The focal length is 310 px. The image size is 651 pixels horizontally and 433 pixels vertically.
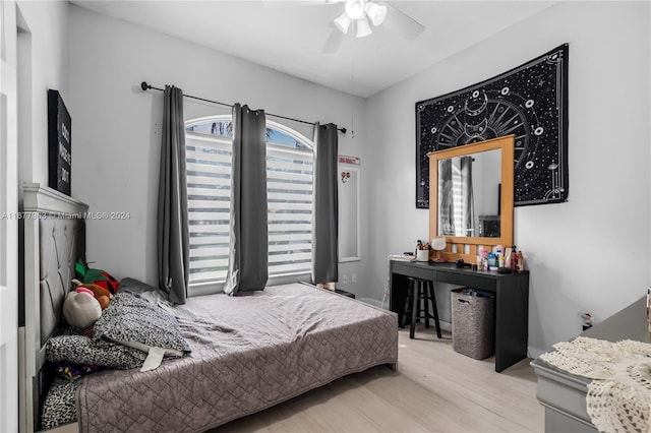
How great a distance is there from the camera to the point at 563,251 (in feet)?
8.12

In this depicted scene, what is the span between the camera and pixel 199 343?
74.5 inches

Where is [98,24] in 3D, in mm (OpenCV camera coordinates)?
(-1861, -1569, 2574)

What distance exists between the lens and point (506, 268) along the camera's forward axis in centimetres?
258

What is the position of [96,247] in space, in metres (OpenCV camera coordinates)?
(-1.89, 0.26, 2.59)

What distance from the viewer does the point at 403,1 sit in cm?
240

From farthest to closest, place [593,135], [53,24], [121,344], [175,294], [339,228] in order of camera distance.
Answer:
[339,228], [175,294], [593,135], [53,24], [121,344]

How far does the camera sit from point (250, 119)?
10.6 ft

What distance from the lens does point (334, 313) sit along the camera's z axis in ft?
8.10

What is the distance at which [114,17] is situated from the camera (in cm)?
264

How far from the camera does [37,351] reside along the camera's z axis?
4.09 feet

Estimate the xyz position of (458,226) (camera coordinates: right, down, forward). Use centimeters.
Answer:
(135, 10, 319)

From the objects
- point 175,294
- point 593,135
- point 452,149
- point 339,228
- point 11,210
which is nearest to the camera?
point 11,210

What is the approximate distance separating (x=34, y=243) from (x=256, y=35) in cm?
246

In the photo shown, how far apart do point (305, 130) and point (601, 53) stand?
2.68 meters

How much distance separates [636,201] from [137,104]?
12.8 feet

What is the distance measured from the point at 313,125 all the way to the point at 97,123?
2.14 m

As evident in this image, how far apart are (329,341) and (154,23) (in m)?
3.00

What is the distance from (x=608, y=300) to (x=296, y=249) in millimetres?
2792

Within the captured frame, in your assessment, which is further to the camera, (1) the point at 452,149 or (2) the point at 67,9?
(1) the point at 452,149

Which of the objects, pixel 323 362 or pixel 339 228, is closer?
pixel 323 362

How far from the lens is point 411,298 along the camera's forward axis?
3299 millimetres

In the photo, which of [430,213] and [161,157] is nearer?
[161,157]
